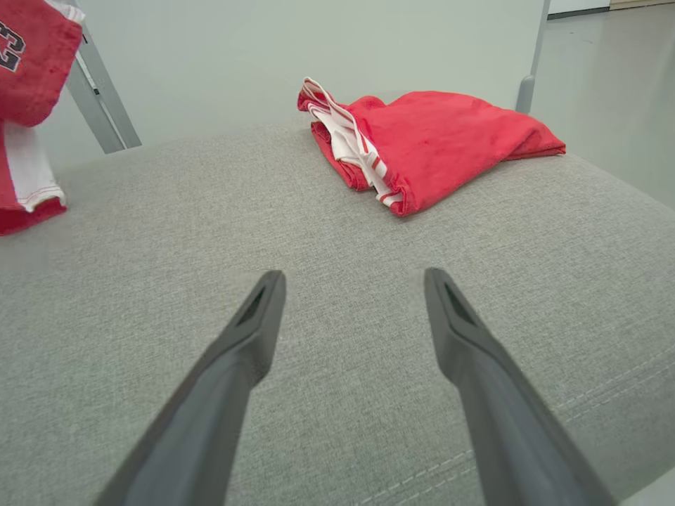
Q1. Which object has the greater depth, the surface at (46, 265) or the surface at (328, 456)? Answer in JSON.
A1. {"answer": "surface at (46, 265)"}

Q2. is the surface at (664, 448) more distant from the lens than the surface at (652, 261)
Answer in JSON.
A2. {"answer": false}

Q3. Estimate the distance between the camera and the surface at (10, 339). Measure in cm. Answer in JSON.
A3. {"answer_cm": 20.7}

